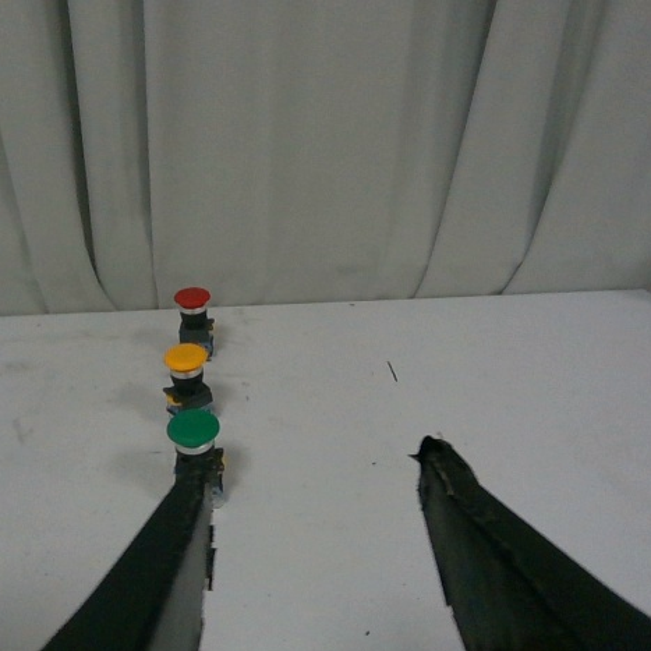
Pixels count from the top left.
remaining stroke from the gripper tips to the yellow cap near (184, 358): 13.2 inches
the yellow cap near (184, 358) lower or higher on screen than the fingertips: Higher
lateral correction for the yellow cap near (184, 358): Left
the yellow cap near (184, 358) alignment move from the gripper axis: Left 2.5 inches; down 7.3 inches
